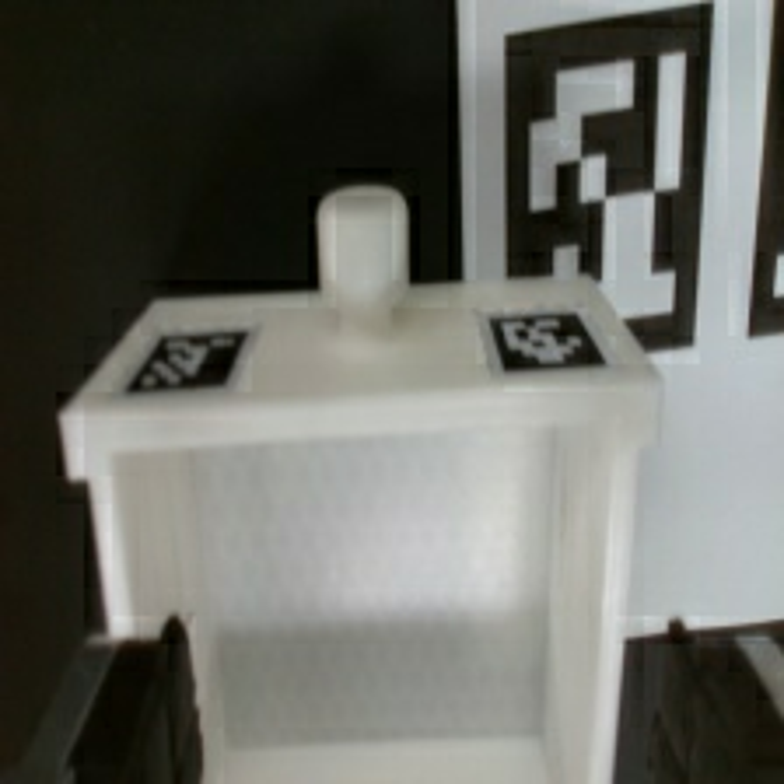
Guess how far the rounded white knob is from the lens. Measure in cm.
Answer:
11.1 cm
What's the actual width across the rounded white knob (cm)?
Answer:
1.8 cm
